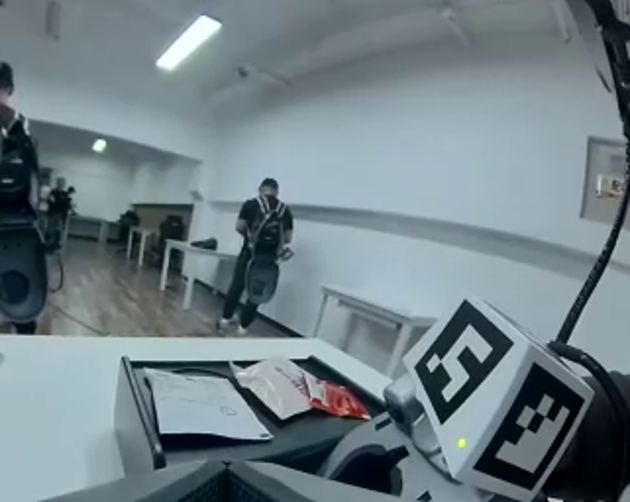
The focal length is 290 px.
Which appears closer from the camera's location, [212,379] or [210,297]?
[212,379]

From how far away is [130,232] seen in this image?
4712 millimetres

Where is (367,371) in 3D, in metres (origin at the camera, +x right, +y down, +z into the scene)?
(0.120, 0.247, 0.607)

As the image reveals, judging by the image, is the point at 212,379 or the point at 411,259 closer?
the point at 212,379

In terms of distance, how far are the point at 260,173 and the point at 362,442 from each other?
12.714 feet

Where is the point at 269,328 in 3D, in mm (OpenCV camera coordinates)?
(-483, 862, 3241)

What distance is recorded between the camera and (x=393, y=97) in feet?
9.02

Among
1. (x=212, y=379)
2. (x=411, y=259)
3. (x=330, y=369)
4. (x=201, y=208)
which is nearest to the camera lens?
(x=212, y=379)

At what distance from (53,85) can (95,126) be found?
31.51 inches

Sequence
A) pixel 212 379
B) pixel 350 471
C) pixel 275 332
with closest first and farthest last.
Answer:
pixel 350 471, pixel 212 379, pixel 275 332

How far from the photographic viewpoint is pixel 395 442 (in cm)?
17.1

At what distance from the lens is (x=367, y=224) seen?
9.205 feet

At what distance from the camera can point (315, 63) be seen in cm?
331.9

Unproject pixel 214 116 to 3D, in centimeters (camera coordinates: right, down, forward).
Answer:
(-146.9, -220.9, 453.4)

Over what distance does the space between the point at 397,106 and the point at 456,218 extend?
3.748ft

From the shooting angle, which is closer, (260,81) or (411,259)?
(411,259)

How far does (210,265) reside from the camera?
4.04 metres

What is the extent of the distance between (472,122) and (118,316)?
3.39 metres

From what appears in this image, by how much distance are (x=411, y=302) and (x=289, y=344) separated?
1.97 m

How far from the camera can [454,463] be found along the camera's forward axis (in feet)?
0.35

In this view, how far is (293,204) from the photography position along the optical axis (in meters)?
3.40

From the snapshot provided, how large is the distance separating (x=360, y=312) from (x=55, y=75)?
4567 millimetres

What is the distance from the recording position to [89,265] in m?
3.78
